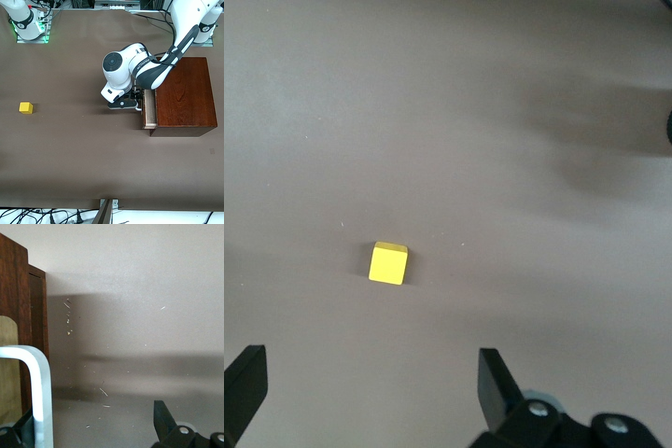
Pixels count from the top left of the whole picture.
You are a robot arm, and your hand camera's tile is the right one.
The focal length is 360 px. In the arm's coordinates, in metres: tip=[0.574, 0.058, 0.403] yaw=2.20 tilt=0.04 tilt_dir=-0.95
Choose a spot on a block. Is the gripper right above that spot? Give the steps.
Block: at (388, 263)
Spot straight below the gripper: (401, 233)
Offset right in the image: about -0.018 m
Offset up in the image: about -0.037 m
Image right, in the arm's axes = (cos(yaw), sin(yaw)) = (cos(2.20), sin(2.20)) = (-0.589, 0.808)
Image up, in the arm's axes = (-sin(yaw), cos(yaw)) = (-0.808, -0.589)
Move = offset right * image right + offset up * image up = -0.018 * (-0.589, 0.808) + (-0.037) * (-0.808, -0.589) = (0.040, 0.007) m
Goal = tip + move = (0.574, 0.058) + (0.040, 0.007) = (0.614, 0.065) m
Distance to move = sqrt(0.040^2 + 0.007^2) = 0.041 m
Lined up (within 0.02 m)? 0.041 >= 0.02, so no
